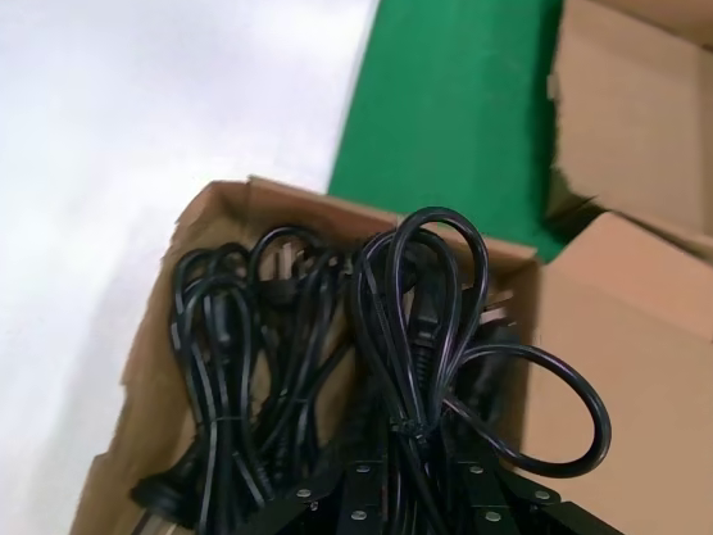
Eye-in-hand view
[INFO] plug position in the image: (153, 504)
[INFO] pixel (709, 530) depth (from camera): 32.3 centimetres
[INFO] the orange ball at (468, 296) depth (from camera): not in view
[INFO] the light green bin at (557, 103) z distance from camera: no light green bin in view
